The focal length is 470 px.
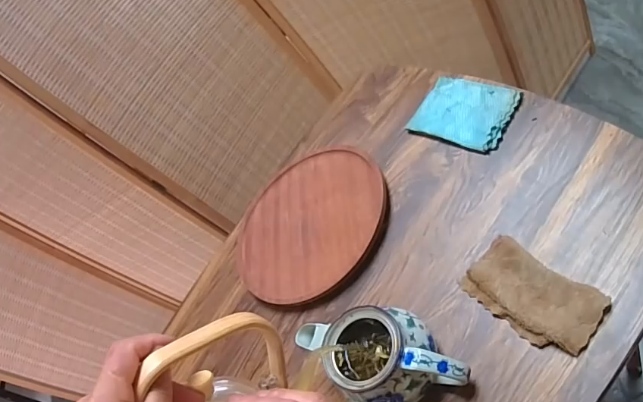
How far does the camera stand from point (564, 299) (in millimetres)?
408

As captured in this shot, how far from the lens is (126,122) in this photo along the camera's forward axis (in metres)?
0.966

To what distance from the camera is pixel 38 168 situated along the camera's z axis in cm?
96.7

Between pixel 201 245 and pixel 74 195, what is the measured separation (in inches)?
14.78

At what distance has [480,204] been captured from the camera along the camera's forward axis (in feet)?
1.742

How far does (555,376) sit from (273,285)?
0.384 meters

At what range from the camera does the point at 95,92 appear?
2.980 ft

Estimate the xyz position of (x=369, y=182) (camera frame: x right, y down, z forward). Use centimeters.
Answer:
(6.3, -2.5, 62.3)

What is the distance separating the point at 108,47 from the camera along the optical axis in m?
0.891

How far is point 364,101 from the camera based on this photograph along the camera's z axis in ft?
2.469

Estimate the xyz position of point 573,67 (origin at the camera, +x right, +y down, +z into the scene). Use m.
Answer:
(0.829, -0.496, 1.389)

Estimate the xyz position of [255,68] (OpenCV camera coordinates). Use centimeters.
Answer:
(-17.1, -34.0, 115.4)

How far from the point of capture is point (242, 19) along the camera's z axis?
1096 mm

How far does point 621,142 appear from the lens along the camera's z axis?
465mm

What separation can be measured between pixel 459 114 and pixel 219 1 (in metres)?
0.711

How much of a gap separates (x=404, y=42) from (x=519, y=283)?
2.903ft
